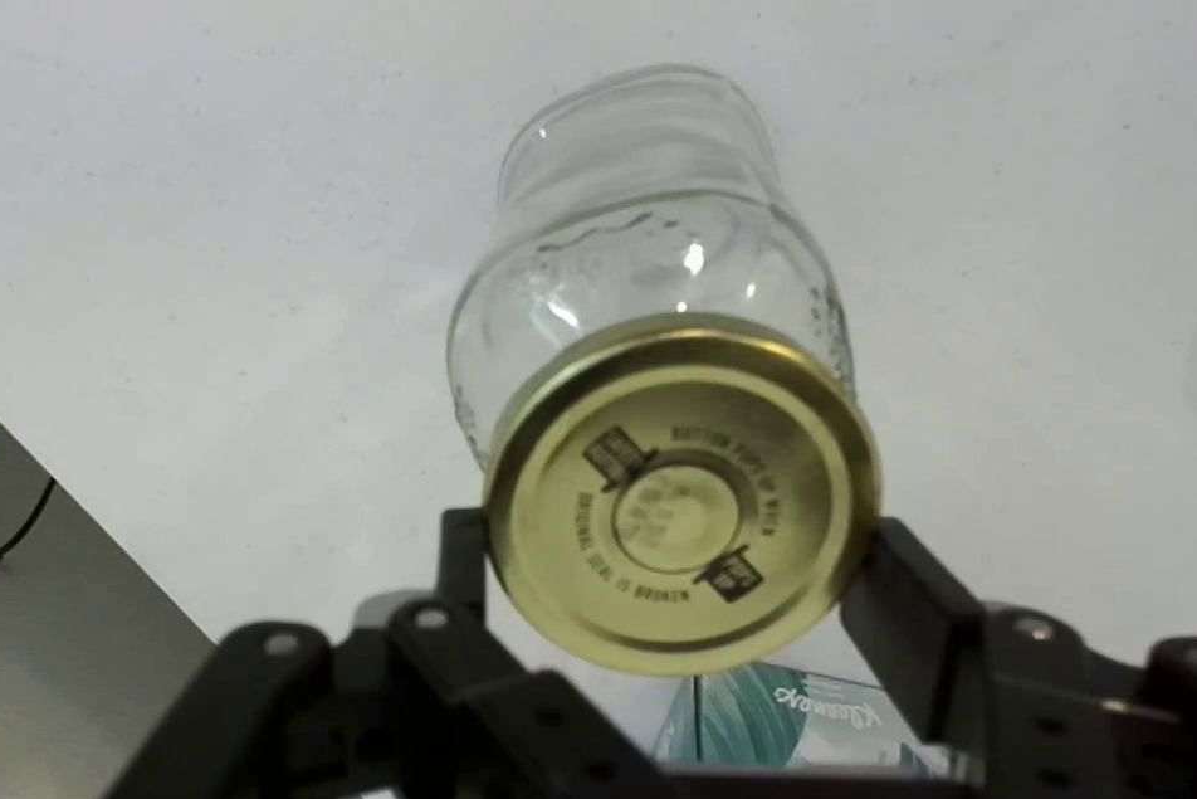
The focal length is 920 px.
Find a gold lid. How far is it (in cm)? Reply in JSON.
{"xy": [685, 461], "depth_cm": 14.9}
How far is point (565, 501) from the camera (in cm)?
15.3
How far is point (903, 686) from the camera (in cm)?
14.2
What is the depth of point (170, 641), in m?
1.034
